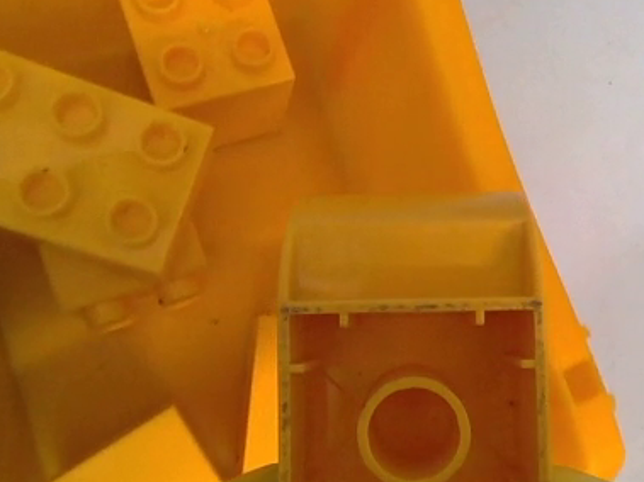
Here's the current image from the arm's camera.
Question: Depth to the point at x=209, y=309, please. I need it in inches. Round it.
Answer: 7 in

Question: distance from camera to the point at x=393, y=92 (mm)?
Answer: 146 mm

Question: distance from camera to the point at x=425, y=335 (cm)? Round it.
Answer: 8 cm

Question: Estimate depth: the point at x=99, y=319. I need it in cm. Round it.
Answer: 15 cm

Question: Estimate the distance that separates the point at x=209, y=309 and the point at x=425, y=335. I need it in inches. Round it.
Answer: 4 in

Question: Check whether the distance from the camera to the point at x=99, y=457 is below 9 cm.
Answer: No

